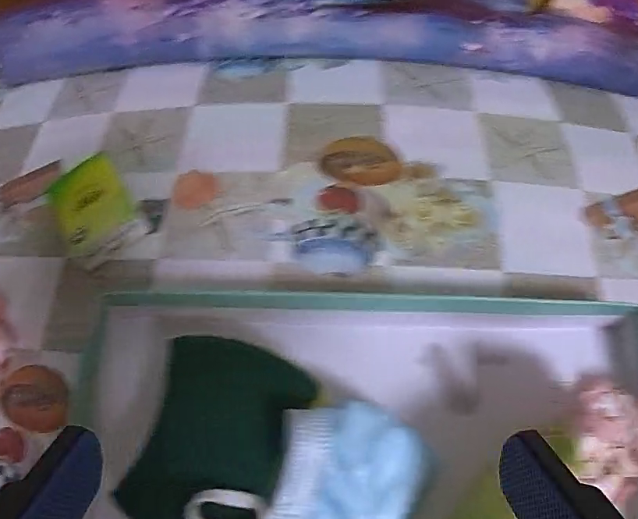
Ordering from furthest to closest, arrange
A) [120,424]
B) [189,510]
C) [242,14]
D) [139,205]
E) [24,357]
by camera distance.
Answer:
[242,14], [139,205], [24,357], [120,424], [189,510]

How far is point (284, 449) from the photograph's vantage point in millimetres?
187

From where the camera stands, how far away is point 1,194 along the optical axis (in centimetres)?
30.1

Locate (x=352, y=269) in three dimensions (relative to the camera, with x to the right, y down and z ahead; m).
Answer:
(0.019, 0.006, 0.265)

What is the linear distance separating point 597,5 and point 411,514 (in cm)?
37.1

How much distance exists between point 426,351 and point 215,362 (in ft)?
0.35

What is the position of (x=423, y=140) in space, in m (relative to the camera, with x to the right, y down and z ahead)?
(0.070, -0.079, 0.306)

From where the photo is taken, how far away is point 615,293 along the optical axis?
0.836 feet

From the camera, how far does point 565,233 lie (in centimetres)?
27.2

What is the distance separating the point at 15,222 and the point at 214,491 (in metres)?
0.24

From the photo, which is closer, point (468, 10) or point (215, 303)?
point (215, 303)

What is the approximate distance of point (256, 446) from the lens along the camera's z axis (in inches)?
7.53

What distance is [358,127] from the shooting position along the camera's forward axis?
31.2 centimetres

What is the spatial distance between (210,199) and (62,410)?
15.3cm

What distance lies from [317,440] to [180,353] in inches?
3.08

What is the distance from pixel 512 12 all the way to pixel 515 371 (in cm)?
25.7

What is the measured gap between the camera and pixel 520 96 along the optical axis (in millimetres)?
327

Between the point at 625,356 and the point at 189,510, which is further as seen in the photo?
the point at 625,356

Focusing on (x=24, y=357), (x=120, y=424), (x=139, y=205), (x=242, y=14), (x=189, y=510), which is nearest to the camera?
(x=189, y=510)

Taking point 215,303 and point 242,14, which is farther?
point 242,14

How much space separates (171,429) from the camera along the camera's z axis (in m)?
0.20

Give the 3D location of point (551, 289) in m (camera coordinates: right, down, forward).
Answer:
(0.136, 0.016, 0.257)

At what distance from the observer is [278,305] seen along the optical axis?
0.762 feet
